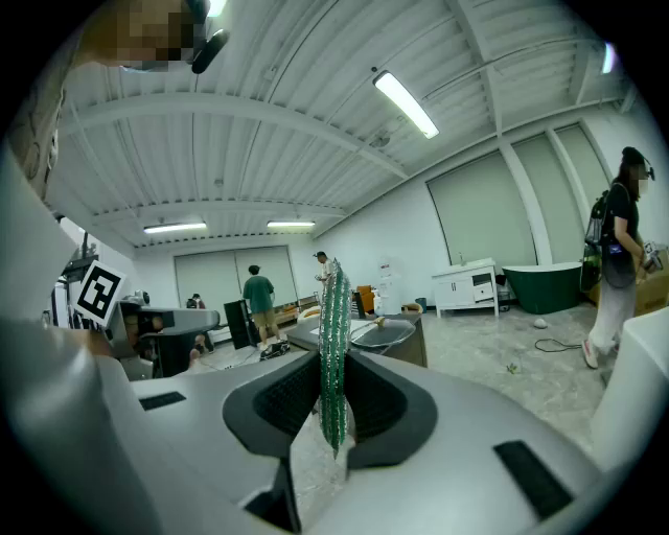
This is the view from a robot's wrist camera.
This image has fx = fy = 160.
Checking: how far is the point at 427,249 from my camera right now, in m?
2.933 m.
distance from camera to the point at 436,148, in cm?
215.9 cm.
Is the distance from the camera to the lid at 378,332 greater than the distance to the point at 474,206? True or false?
False.
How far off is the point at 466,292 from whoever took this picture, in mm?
2021 mm.
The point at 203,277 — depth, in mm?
3510 mm.
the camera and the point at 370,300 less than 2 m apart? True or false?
False.
